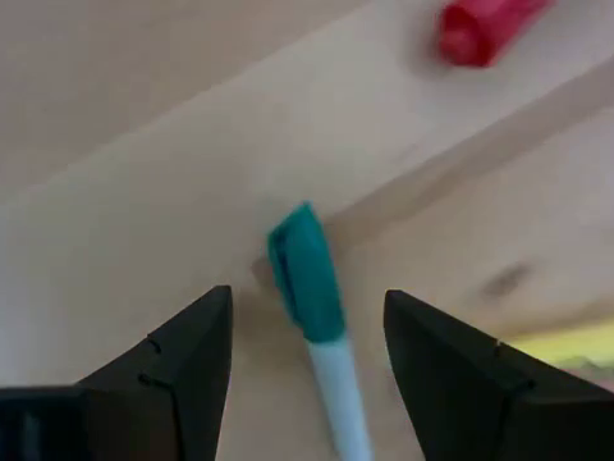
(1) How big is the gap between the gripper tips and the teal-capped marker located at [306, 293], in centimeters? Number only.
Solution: 0.6
